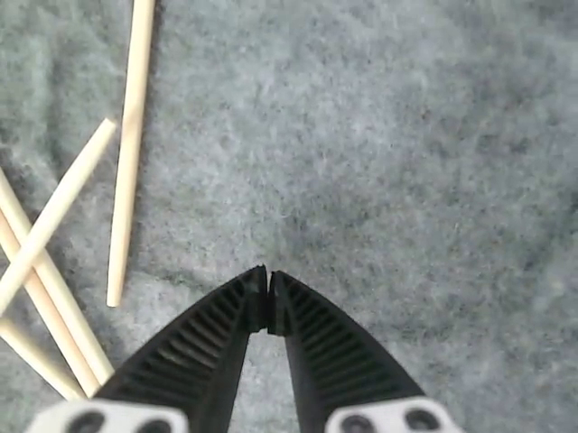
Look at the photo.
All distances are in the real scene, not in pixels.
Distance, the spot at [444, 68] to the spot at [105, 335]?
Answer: Roughly 13.9 cm in a straight line.
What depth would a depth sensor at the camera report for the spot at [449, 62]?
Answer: Roughly 12.0 cm from the viewpoint.
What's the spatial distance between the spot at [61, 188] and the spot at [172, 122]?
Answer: approx 4.0 cm
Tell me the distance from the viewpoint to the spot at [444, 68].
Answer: It's 12.1 cm away.
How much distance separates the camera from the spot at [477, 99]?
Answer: It's 12.1 cm away.
